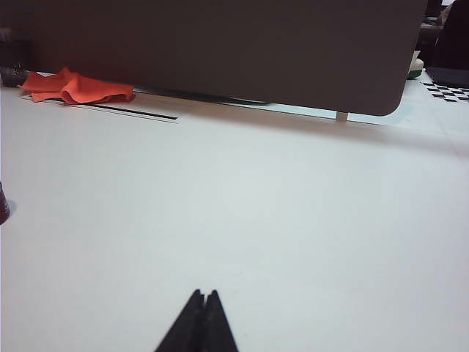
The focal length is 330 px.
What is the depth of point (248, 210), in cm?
41.4
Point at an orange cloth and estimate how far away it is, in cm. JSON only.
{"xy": [69, 86], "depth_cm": 74.7}
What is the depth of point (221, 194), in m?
0.44
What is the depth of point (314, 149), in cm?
58.8
